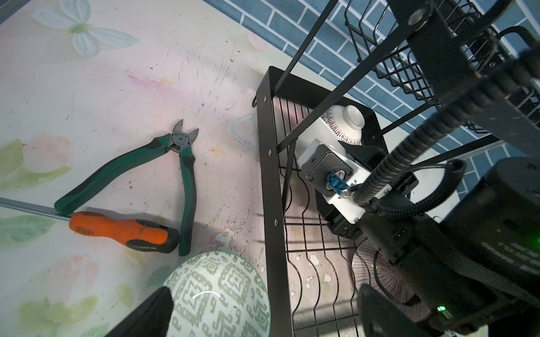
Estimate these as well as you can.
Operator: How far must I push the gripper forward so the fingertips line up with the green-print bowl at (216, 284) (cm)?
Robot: Approx. 9.4 centimetres.
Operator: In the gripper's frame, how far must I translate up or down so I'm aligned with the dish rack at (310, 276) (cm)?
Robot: Move the gripper 17.0 centimetres down.
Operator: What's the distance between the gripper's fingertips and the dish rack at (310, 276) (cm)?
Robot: The gap is 23.6 centimetres.
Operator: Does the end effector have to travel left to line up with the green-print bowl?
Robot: yep
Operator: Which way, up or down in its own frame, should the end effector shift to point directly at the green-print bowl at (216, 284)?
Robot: You'd move down.
